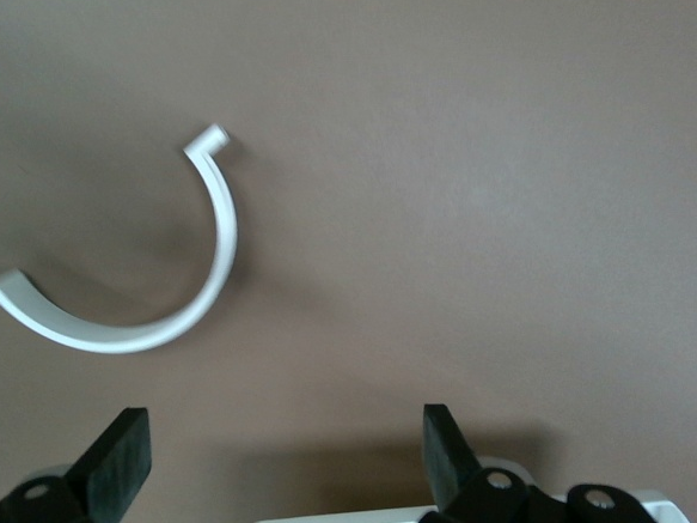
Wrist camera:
In the wrist camera view, aligning the jaws with the white curved bracket @ (12, 290) takes a move of nineteen centimetres to the left and two centimetres up.
The forward distance from the fingertips along the gripper's axis to the white curved bracket @ (12, 290) is fourteen centimetres.
